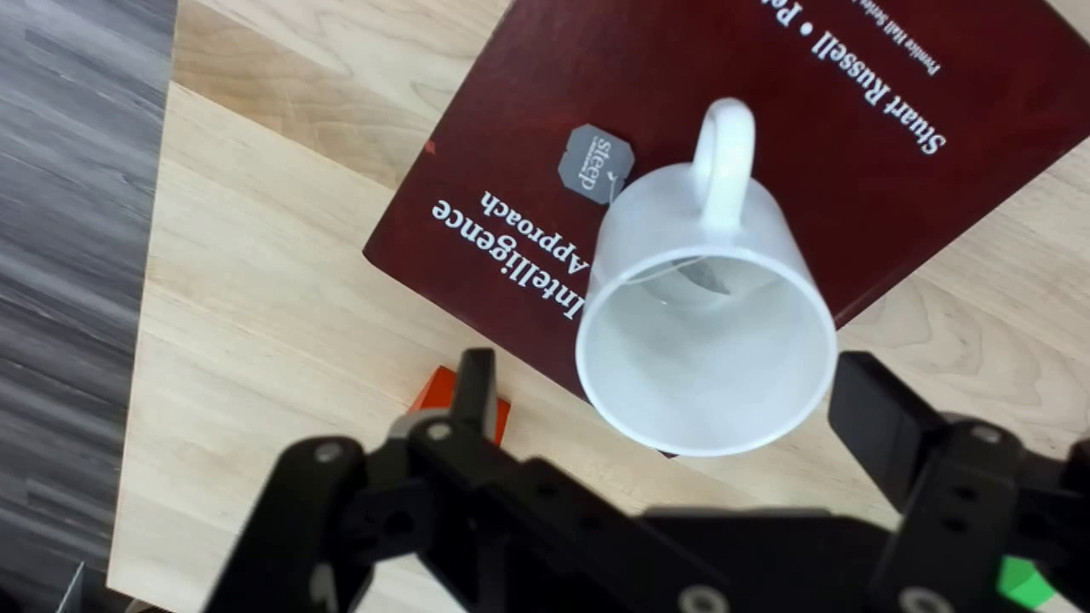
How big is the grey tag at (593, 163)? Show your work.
Physical span ≈ 2.7 cm
Opposite edges: (566, 150), (626, 179)
Apparent span = sqrt((626 - 566)^2 + (179 - 150)^2) = 67 px
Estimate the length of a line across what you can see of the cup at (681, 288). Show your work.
Physical span ≈ 10.5 cm
Opposite edges: (639, 179), (745, 451)
Apparent span = sqrt((745 - 639)^2 + (451 - 179)^2) = 292 px
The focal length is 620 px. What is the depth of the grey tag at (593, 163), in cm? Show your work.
Distance = focal length * physical span / apparent span = 620 * 2.7 / 67 = 25.0 cm
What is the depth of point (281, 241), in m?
0.340
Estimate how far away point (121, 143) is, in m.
1.368
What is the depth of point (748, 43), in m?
0.226
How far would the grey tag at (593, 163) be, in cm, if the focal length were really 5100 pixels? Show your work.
Distance = focal length * physical span / apparent span = 5100 * 2.7 / 67 = 205.5 cm
